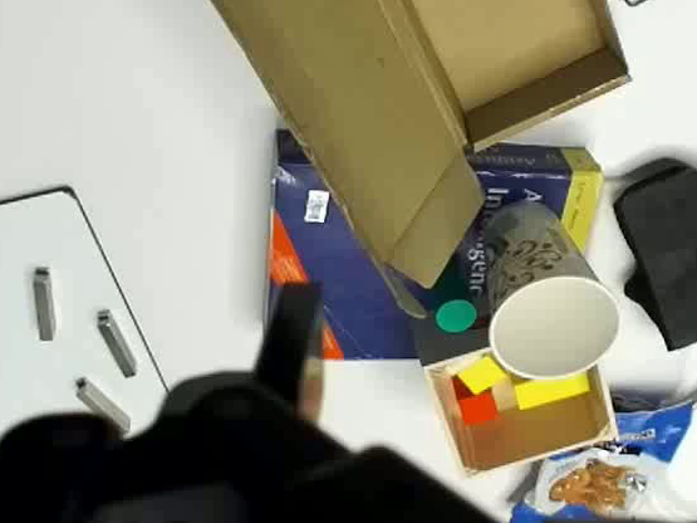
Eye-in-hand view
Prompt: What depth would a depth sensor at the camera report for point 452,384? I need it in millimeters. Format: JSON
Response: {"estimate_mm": 744}

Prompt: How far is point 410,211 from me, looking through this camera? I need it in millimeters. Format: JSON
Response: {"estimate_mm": 599}

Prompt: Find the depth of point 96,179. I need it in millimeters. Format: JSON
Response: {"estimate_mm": 694}

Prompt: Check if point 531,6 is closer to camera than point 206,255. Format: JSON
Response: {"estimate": true}

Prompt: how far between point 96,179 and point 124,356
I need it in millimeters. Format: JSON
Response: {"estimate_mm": 172}

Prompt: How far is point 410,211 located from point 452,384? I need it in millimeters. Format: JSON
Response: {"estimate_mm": 200}

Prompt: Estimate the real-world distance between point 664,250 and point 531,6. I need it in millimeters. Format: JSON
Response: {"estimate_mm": 228}

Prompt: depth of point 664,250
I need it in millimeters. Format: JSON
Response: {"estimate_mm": 718}

